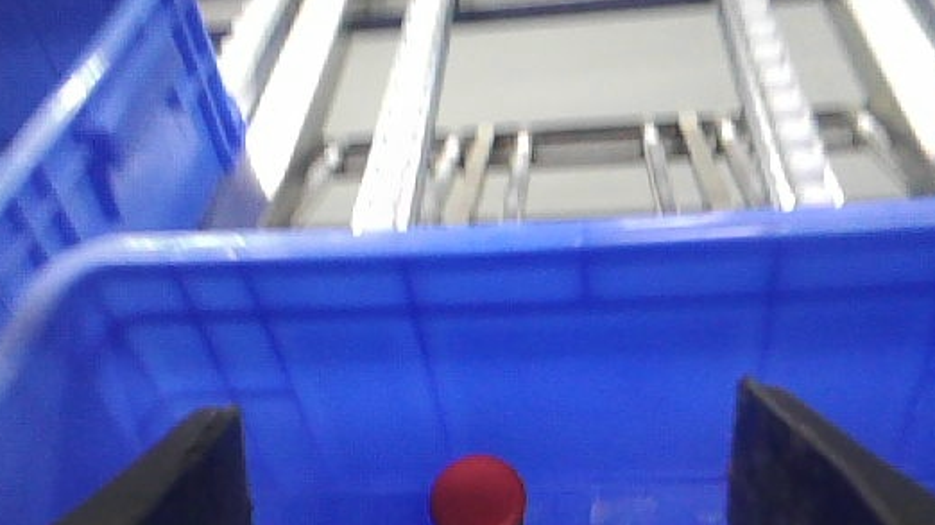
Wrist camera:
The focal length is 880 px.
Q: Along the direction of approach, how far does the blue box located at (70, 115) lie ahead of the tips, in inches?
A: 13 in.
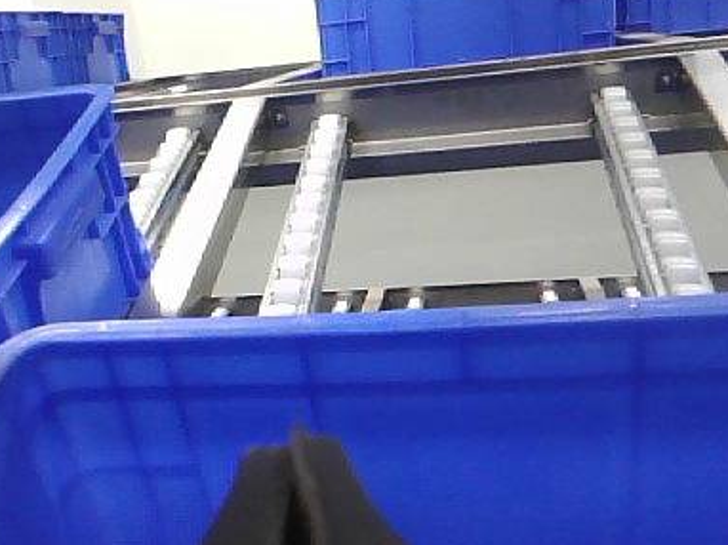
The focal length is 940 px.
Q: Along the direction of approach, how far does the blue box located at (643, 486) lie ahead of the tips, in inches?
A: 11 in.
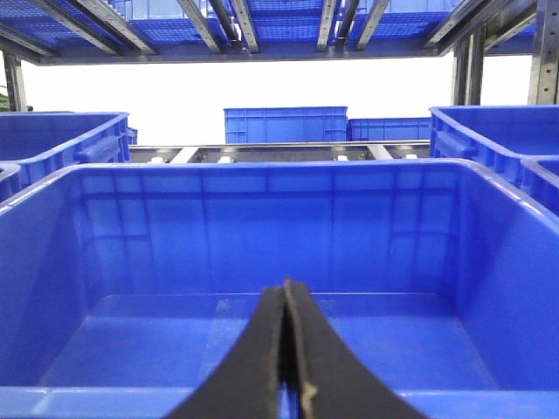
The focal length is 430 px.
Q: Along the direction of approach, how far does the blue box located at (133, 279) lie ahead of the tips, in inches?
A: 13 in.
